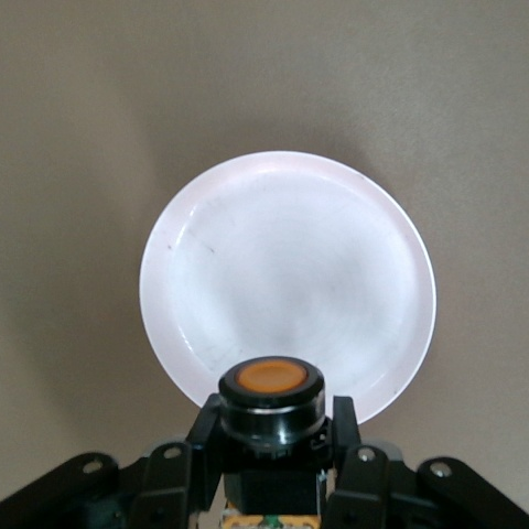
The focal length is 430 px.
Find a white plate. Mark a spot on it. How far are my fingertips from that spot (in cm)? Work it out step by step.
Where the fingertips would meet: at (283, 421), depth: about 16.4 cm
White plate: at (280, 254), depth: about 26.9 cm
Forward = object depth - fingertip depth = 26.9 - 16.4 = 10.5 cm
Right of the fingertips: about -0.9 cm
Down from the fingertips: about -6.7 cm
Total distance = sqrt(forward^2 + right^2 + down^2) = sqrt(10.5^2 + (-0.9)^2 + (-6.7)^2) = 12.5 cm
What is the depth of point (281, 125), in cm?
25.6
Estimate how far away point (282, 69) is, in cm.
24.9
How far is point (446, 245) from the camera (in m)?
0.261
